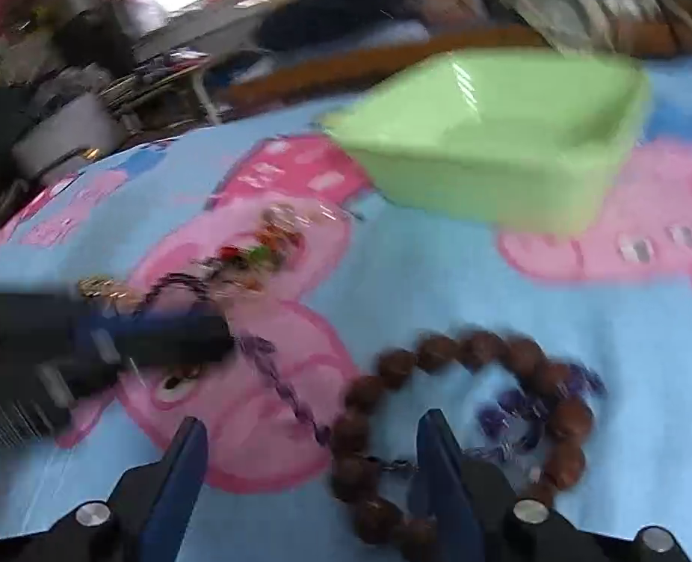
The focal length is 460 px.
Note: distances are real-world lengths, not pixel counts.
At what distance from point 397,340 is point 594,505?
109mm

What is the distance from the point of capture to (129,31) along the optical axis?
1834 millimetres

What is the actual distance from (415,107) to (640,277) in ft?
0.66

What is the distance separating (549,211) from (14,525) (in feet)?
1.05

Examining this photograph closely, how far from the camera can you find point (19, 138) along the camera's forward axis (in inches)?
56.35

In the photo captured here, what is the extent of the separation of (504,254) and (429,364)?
0.08 meters

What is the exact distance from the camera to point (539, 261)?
207 mm

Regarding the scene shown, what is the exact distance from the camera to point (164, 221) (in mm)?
383

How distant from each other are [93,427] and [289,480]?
12.9 cm

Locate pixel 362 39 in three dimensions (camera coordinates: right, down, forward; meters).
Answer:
(0.027, -0.319, 0.548)

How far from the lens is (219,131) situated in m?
0.55

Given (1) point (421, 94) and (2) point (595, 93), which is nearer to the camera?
(2) point (595, 93)

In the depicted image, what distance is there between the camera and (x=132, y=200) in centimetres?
45.9

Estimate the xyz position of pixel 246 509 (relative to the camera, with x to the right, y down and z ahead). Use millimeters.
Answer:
(-37, 87, 157)

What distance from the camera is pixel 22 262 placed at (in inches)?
18.04

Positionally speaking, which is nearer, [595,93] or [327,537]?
[327,537]

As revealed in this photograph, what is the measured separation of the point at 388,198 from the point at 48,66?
2566 millimetres

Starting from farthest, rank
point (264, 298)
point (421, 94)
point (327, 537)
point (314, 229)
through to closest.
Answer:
point (421, 94) → point (314, 229) → point (264, 298) → point (327, 537)

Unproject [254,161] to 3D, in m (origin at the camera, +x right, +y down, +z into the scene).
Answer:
(-0.086, -0.115, 0.422)

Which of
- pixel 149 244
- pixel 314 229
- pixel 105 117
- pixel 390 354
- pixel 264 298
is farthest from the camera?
pixel 105 117

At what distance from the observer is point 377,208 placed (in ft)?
0.94

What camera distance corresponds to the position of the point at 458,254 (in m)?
0.23

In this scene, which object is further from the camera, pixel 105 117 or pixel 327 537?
pixel 105 117
